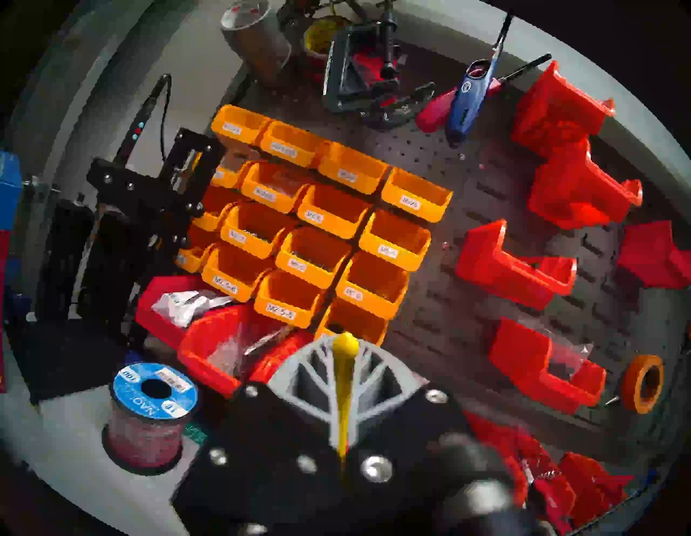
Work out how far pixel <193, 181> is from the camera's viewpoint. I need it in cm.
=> 35.2 cm
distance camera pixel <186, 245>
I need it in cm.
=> 35.5 cm
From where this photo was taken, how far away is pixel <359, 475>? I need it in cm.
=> 5.2 cm
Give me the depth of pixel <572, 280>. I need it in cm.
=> 26.1 cm
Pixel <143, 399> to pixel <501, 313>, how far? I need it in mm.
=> 507 mm
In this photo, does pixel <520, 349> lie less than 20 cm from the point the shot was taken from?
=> no
